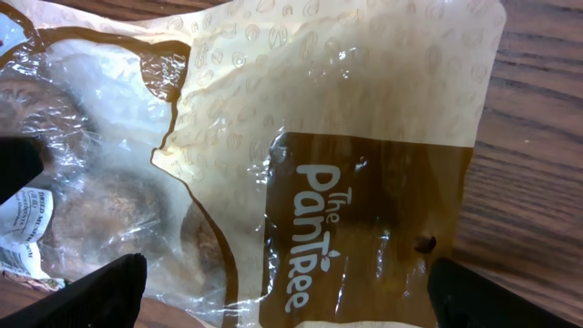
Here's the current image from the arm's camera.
The gripper needs to line up with the white printed sticker near (27, 210); what side-to-side move does that take? (Unit: inches) A rough figure will do.
left: 4
Is the white printed sticker near (27, 210) still farther away than 0.6 inches along the line the tool tip is pointing? Write 1 for yes and 0 for no.
1
